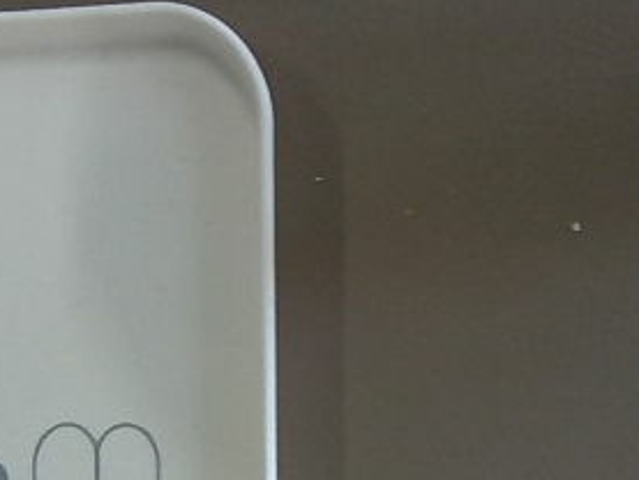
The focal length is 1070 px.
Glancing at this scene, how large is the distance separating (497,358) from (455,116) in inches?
2.65

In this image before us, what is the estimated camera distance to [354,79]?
0.303m

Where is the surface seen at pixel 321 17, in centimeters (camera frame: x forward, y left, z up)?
(30.5, -0.1, 6.2)

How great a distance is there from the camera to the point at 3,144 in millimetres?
327

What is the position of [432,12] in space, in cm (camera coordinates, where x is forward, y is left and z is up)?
(29.8, -3.1, 6.2)

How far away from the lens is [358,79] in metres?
0.302

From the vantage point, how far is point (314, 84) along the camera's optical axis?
1.002 feet

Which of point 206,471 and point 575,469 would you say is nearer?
point 575,469

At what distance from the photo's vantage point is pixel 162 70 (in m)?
0.314

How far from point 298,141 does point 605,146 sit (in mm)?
84

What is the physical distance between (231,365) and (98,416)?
4.6 centimetres

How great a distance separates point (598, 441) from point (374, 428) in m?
0.061

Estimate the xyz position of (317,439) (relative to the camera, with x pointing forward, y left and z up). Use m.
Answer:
(0.303, 0.001, -0.057)

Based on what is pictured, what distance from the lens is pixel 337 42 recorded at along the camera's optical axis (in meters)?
0.304

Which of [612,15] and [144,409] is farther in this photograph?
[144,409]

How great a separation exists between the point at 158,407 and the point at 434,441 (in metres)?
0.082

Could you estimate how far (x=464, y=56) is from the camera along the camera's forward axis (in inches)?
11.64

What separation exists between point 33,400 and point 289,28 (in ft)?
0.445

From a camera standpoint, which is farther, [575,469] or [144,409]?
[144,409]

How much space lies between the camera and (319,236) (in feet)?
0.998

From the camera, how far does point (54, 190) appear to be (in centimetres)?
32.2
